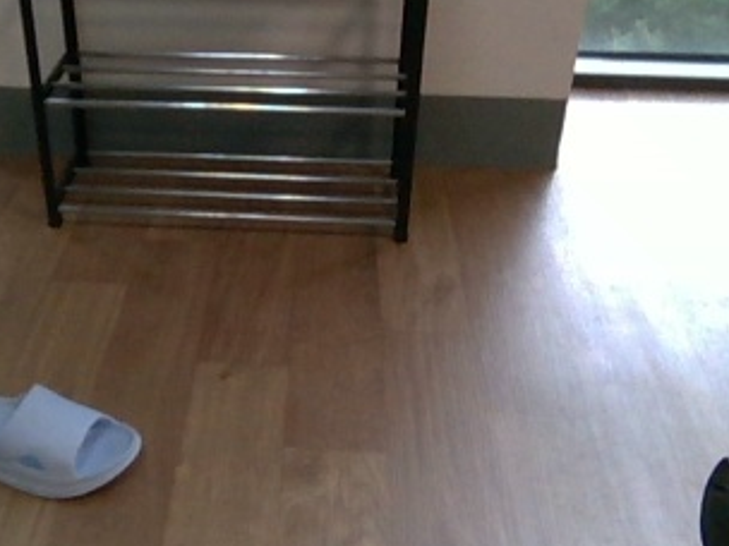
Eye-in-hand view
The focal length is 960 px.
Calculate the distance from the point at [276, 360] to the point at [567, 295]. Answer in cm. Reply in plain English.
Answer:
Just about 36.3cm.
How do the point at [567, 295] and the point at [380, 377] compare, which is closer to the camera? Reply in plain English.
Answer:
That's the point at [380, 377].
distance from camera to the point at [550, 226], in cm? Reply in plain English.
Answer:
About 129.1cm.
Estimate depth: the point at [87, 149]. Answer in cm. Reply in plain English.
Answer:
Close to 139.6cm.
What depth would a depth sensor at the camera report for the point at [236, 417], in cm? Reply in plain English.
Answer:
It's about 91.9cm away.
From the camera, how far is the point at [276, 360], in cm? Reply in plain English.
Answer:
About 100.1cm.
